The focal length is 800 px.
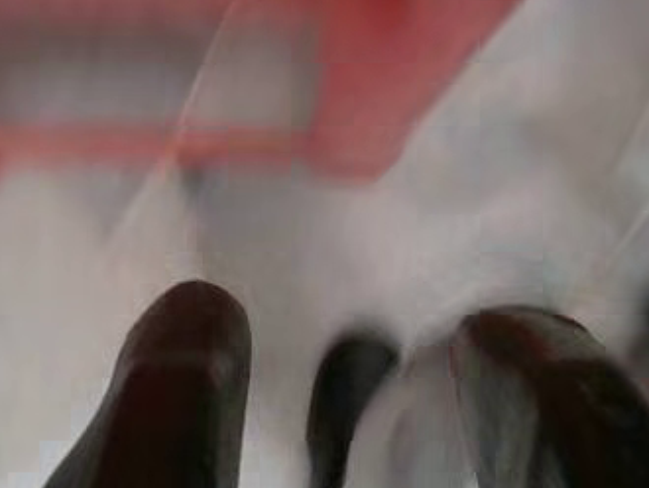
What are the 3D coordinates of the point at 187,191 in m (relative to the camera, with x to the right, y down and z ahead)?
(-0.102, -0.038, 0.594)

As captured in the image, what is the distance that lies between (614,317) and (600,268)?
0.041 m

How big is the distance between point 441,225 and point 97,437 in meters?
0.559

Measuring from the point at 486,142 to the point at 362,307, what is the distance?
0.155 metres

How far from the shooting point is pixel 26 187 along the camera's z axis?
0.583 m

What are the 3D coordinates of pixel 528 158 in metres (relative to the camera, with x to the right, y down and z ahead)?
(0.153, -0.064, 0.616)

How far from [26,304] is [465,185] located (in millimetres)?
341

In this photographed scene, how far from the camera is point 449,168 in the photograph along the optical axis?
611mm

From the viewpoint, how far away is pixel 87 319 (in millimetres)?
595

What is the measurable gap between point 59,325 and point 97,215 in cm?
8.8

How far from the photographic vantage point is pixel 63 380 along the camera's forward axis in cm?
59.6

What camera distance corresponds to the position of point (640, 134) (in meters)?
0.624

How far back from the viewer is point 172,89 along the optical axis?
0.583 m

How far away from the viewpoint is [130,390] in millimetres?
71

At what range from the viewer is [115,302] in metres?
0.595

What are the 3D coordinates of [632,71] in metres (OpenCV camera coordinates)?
(0.232, -0.129, 0.620)

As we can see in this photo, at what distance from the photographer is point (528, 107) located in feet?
2.010
